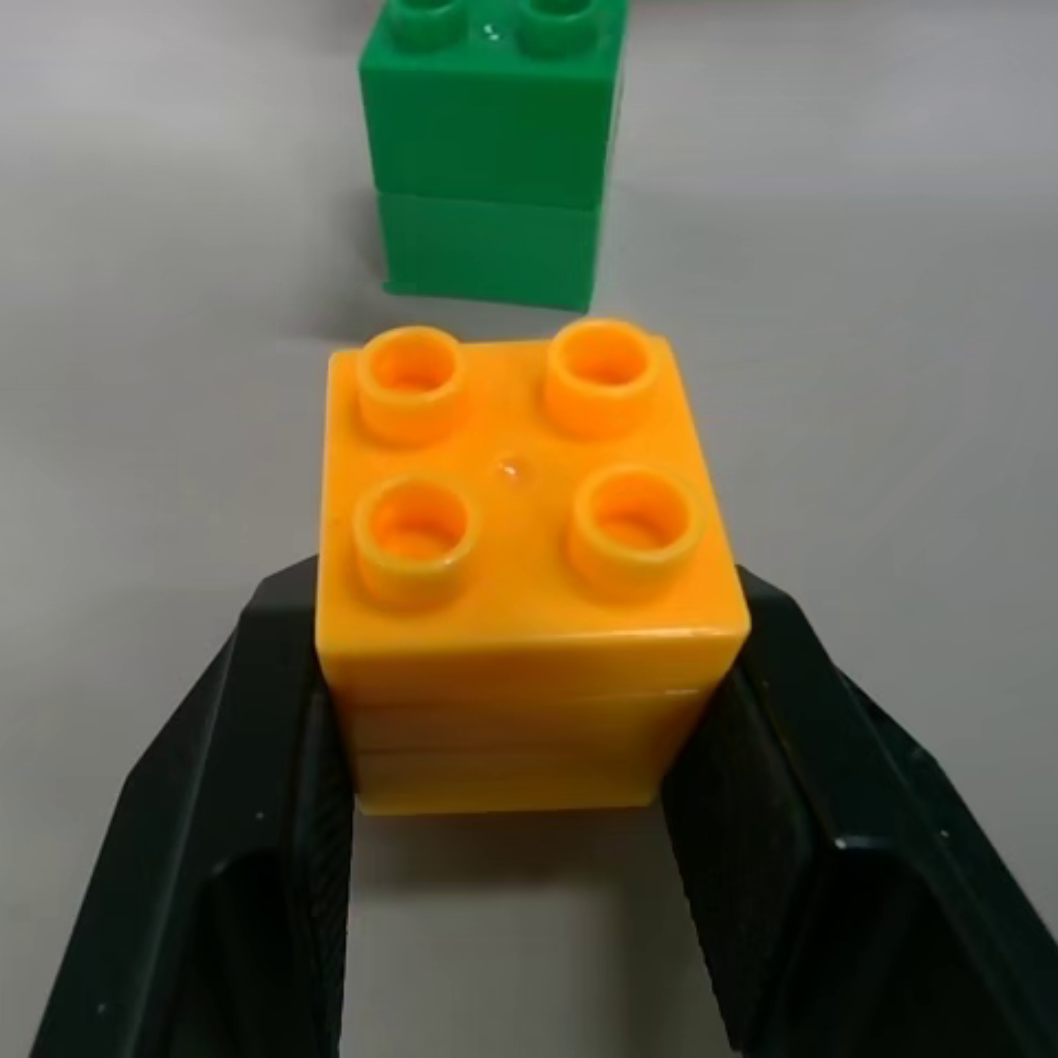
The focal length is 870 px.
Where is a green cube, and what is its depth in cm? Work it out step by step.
Pixel: (488, 93)
Opposite edges: (364, 104), (616, 104)
Apparent span = 616 - 364 = 252 px
Actual span: about 3.2 cm
Depth = focal length * actual span / apparent span = 870 * 3.2 / 252 = 11.0 cm
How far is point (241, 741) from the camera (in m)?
0.06
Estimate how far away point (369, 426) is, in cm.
7.9
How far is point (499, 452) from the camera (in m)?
0.08
